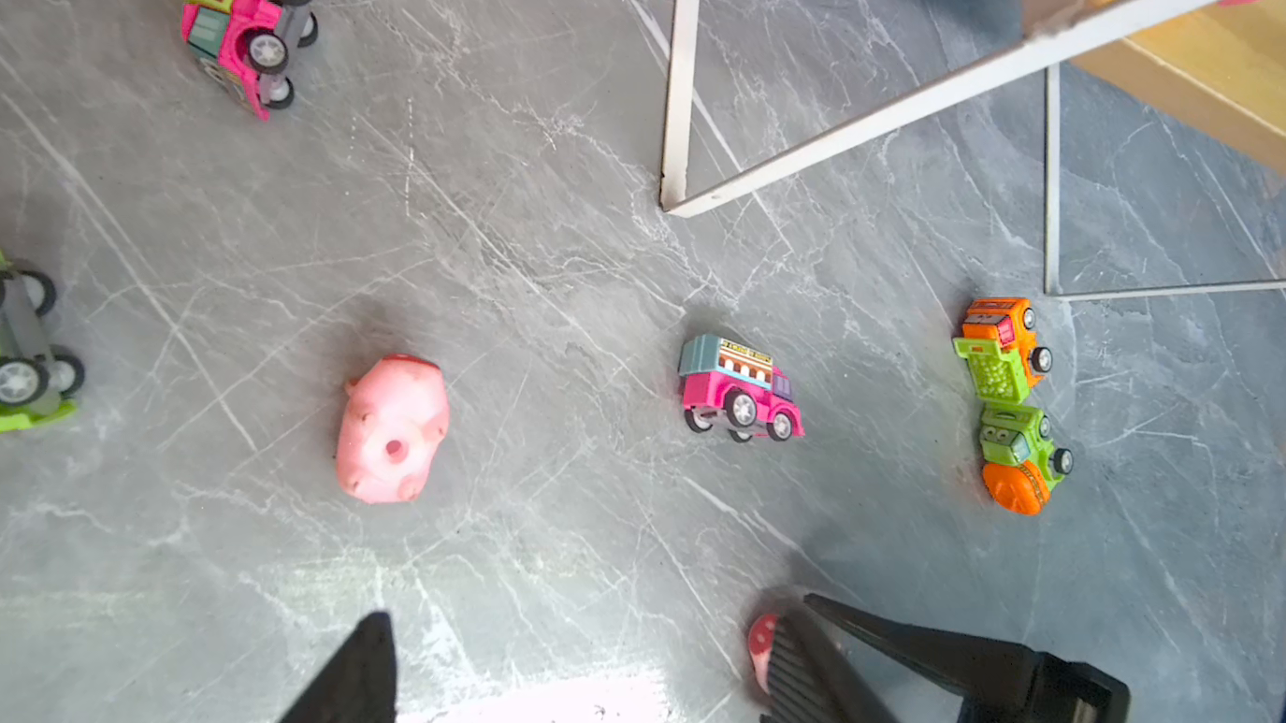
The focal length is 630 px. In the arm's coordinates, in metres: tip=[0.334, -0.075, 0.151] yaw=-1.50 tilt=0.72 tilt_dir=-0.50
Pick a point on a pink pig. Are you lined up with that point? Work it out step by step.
Pink pig: pixel (396, 422)
Going straight down, the gripper lands at: (424, 504)
Error right in the picture ~ -0.010 m
Error up in the picture ~ 0.025 m
Picture right, in the arm's axes = (cos(yaw), sin(yaw)) = (cos(-1.50), sin(-1.50)) = (0.071, -0.997)
Picture up, in the arm's axes = (-sin(yaw), cos(yaw)) = (0.997, 0.071)
Move = error right * picture right + error up * picture up = -0.010 * (0.071, -0.997) + 0.025 * (0.997, 0.071) = (0.024, 0.012) m
New position = tip + move = (0.334, -0.075) + (0.024, 0.012) = (0.358, -0.063) m
Distance to move = sqrt(0.024**2 + 0.012**2) = 0.027 m
Lined up (within 0.02 m)? 0.027 >= 0.02, so no
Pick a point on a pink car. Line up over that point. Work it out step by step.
Pink car: pixel (738, 386)
Going straight down, the gripper lands at: (424, 504)
Error right in the picture ~ 0.122 m
Error up in the picture ~ 0.032 m
Picture right, in the arm's axes = (cos(yaw), sin(yaw)) = (cos(-1.50), sin(-1.50)) = (0.071, -0.997)
Picture up, in the arm's axes = (-sin(yaw), cos(yaw)) = (0.997, 0.071)
Move = error right * picture right + error up * picture up = 0.122 * (0.071, -0.997) + 0.032 * (0.997, 0.071) = (0.041, -0.119) m
New position = tip + move = (0.334, -0.075) + (0.041, -0.119) = (0.375, -0.194) m
Distance to move = sqrt(0.041**2 + (-0.119)**2) = 0.126 m
Lined up to begin with (within 0.02 m)? 0.126 >= 0.02, so no
